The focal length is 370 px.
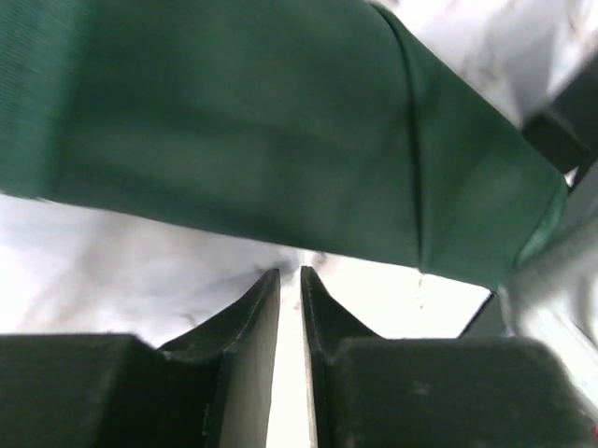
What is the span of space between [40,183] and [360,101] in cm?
10.1

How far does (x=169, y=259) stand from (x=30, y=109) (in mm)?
59

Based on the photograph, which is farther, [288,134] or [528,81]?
[528,81]

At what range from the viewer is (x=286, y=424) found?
0.699 ft

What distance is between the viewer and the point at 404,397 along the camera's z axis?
0.030 meters

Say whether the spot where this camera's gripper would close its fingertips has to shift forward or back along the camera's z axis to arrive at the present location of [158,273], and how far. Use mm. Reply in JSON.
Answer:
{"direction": "back", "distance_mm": 23}

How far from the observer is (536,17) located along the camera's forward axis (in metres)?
0.160

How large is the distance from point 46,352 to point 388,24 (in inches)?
5.21

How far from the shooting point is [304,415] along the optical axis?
0.218 meters

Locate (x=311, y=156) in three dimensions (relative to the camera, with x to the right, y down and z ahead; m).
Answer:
(0.004, -0.026, 0.130)

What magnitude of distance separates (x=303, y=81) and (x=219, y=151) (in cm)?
3.5

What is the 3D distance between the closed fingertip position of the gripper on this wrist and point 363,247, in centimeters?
3.9

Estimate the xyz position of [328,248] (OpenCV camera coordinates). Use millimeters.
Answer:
(12, 9, 157)

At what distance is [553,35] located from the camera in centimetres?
17.1

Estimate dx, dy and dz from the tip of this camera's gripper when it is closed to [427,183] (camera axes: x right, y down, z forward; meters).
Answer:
(0.061, -0.038, 0.009)

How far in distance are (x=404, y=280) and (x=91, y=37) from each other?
0.176 m

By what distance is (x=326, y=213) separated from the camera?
0.478ft

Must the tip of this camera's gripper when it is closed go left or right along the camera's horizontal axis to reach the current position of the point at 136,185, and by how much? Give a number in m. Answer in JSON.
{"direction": "left", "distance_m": 0.041}

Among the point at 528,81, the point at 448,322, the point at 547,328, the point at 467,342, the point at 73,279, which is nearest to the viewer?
the point at 467,342

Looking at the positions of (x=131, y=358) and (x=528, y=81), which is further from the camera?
(x=528, y=81)

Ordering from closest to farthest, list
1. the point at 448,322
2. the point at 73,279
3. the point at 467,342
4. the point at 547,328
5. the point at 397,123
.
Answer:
the point at 467,342
the point at 547,328
the point at 73,279
the point at 397,123
the point at 448,322

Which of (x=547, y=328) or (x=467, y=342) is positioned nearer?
(x=467, y=342)

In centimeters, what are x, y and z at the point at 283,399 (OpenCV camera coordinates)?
(-1.0, 9.4, 19.9)

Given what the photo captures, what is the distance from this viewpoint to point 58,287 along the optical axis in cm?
11.1

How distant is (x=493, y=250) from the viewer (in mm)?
190

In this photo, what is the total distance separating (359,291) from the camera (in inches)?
7.41
